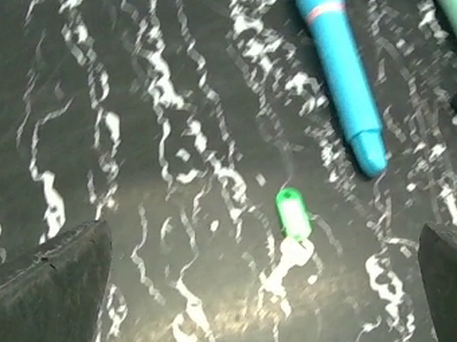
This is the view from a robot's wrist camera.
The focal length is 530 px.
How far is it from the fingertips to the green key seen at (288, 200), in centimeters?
30.1

